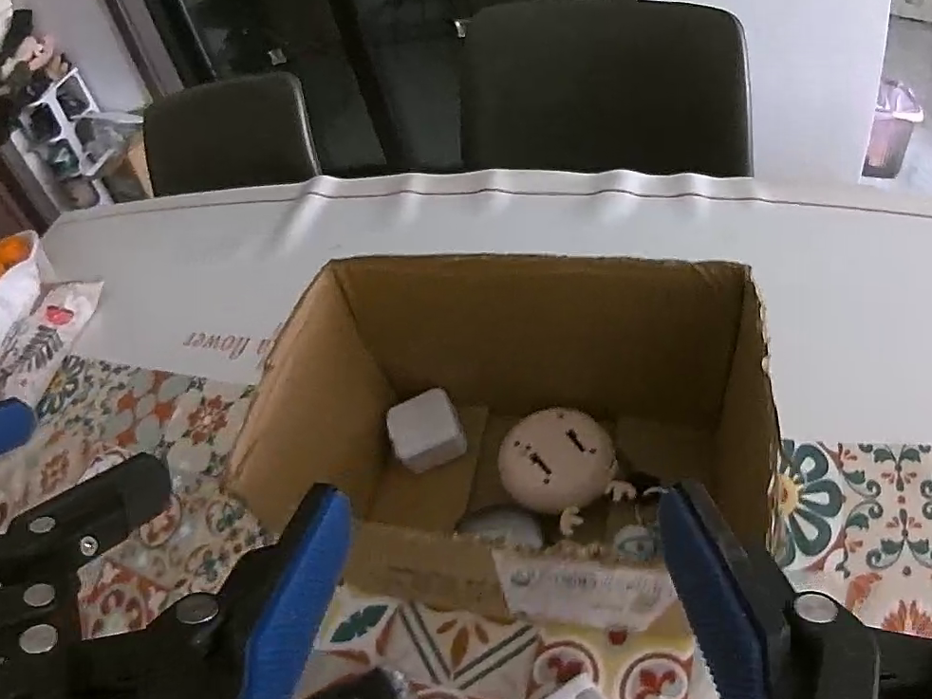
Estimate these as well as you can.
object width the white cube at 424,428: 4.7 cm
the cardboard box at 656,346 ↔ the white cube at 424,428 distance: 15.8 cm
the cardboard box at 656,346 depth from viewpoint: 31.8 cm
